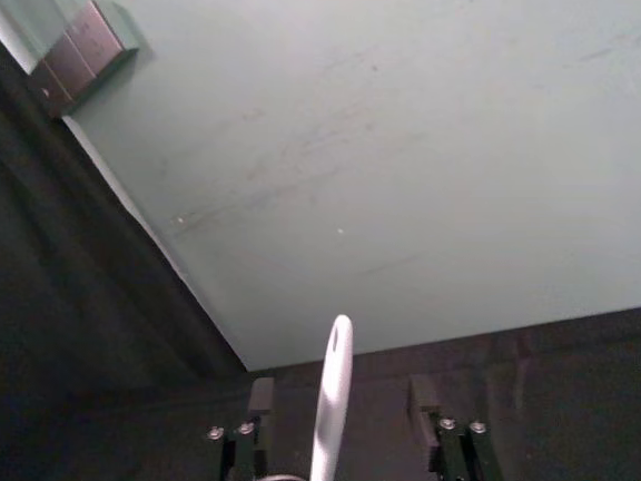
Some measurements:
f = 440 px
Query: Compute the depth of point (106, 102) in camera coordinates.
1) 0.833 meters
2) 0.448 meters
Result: 1
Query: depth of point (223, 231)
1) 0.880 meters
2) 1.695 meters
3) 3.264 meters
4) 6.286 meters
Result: 1
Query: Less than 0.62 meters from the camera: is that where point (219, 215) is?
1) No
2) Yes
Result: 1
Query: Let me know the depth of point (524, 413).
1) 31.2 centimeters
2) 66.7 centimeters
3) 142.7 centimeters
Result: 1
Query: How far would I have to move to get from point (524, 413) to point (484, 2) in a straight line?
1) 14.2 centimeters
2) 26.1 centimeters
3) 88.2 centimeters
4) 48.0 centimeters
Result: 4
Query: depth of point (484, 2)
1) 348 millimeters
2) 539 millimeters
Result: 2
